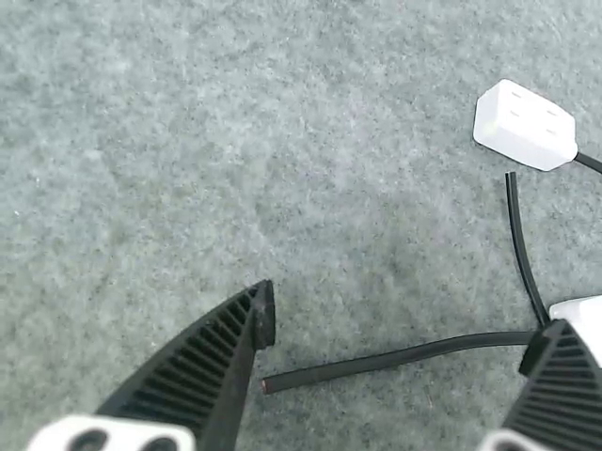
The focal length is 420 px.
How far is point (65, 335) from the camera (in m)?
0.135
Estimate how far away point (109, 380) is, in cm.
13.4
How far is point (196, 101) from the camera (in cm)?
17.4
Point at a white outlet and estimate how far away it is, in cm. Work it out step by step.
Position in the image: (525, 124)
Opposite edges: (477, 103), (577, 153)
Size in pixels = √((577 - 477)² + (153 - 103)²) = 112 px
Physical size ≈ 5.5 cm
Distance from the camera = focal length · physical size / size in pixels = 420 · 5.5 / 112 = 20.6 cm
